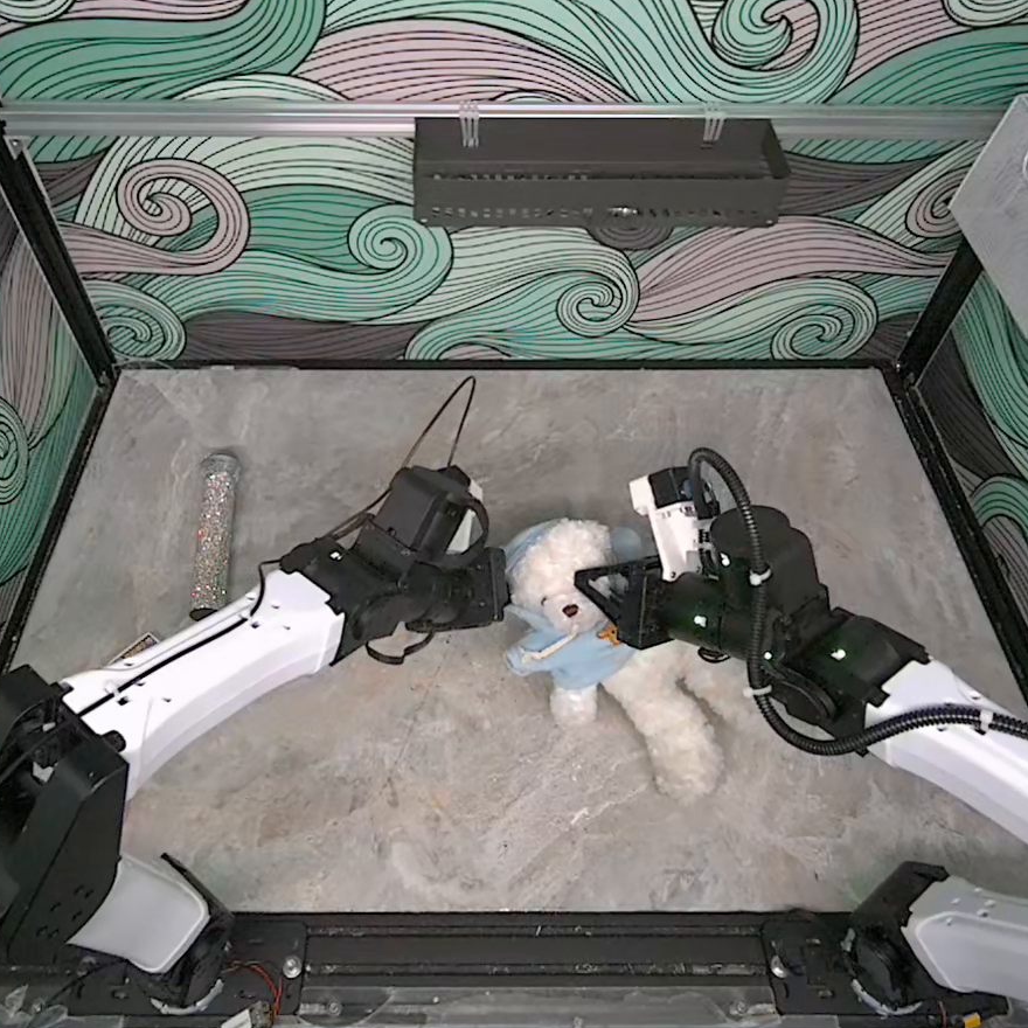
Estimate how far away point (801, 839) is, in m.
0.823
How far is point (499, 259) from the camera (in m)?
1.136
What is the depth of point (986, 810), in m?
0.508
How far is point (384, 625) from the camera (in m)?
0.628
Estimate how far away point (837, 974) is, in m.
0.739
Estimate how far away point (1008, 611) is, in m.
1.036
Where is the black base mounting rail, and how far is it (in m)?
(418, 963), 0.761 m
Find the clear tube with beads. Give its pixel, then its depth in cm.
(217, 472), 105.5 cm
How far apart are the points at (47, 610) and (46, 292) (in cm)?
42.0
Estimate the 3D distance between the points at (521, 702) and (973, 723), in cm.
48.4
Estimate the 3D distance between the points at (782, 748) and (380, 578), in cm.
52.0
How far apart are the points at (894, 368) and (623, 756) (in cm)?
74.5
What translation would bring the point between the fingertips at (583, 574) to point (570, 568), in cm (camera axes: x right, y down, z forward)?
-1.3, -0.7, -1.3
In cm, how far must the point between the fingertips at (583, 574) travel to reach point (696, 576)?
12.2
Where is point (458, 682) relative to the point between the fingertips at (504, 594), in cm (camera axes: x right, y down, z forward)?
-4.6, 11.3, 8.6
